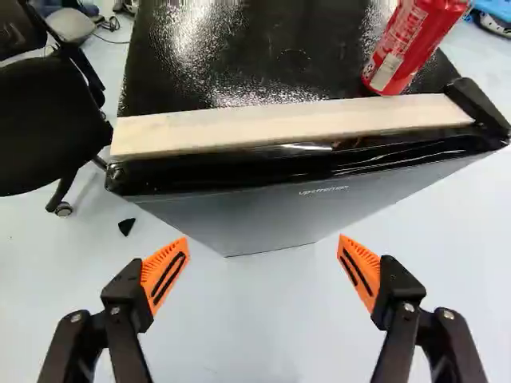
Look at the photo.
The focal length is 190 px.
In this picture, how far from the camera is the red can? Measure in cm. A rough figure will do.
The distance from the camera to the red can is 16 centimeters.
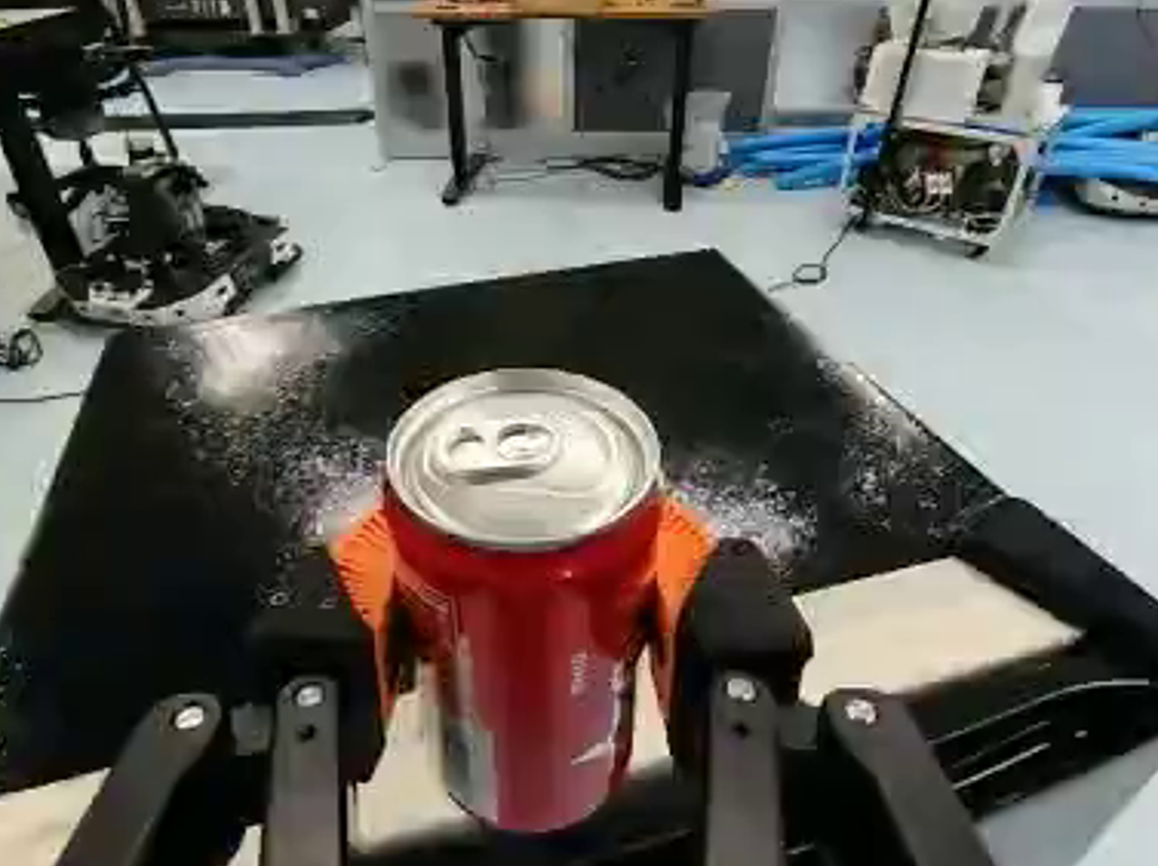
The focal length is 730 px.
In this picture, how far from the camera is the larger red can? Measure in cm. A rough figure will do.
The distance from the camera to the larger red can is 14 centimeters.
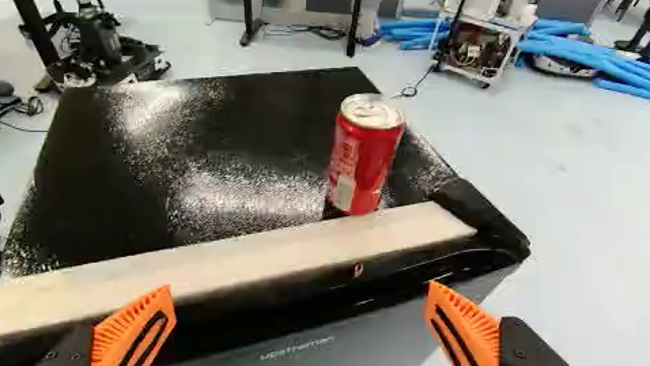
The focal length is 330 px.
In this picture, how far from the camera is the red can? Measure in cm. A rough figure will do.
The distance from the camera to the red can is 26 centimeters.
